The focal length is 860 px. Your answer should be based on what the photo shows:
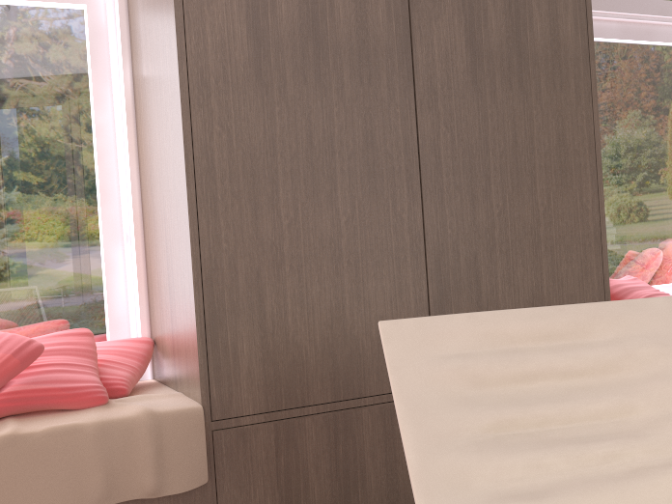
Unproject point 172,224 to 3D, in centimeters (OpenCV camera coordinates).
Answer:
(-46, -8, 245)

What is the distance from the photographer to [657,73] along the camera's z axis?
12.7ft

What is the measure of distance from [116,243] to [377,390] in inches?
40.6

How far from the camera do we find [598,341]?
1.80 m

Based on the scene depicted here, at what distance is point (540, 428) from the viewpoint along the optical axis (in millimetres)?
1707

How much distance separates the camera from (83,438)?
7.02 ft

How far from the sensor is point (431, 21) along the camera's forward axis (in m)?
2.58

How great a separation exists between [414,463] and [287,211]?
3.25 feet

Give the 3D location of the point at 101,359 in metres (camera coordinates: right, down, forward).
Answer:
(-0.69, 0.32, 2.58)

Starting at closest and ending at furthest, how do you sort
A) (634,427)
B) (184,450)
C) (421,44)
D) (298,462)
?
(634,427), (184,450), (298,462), (421,44)

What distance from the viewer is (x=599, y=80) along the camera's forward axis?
12.3ft

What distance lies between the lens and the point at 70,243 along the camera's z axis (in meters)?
2.85

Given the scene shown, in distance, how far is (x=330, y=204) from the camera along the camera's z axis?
2.44 meters

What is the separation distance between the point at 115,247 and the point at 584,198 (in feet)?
5.13

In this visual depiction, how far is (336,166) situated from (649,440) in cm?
117

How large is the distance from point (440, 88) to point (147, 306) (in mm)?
1172

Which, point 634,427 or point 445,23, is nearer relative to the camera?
point 634,427

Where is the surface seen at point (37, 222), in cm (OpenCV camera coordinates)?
(-95, -9, 281)

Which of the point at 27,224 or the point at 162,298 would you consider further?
the point at 27,224

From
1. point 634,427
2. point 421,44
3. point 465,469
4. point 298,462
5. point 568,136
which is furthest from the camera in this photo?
point 568,136

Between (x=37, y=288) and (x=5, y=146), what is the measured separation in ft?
1.51

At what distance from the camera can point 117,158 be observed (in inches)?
114

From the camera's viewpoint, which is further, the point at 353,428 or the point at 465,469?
the point at 353,428
